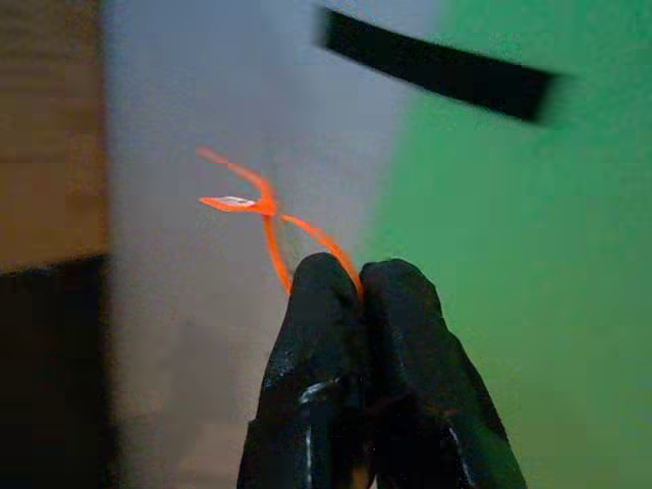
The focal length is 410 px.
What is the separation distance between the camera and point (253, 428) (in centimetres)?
6.3

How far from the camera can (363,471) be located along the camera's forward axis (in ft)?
0.206

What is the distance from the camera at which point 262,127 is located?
242mm

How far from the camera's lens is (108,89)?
1.072ft

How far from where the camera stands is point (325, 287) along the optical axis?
0.075 metres

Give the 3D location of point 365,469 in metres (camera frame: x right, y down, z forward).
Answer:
(0.007, 0.036, 0.063)

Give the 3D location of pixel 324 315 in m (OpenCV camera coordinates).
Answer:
(0.000, 0.013, 0.068)

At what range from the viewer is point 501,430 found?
0.196 feet

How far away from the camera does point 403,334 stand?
0.215 ft

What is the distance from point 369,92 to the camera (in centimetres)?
20.2

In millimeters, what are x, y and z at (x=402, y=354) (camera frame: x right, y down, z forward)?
(13, 18, 63)

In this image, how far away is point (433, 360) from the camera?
2.47 inches
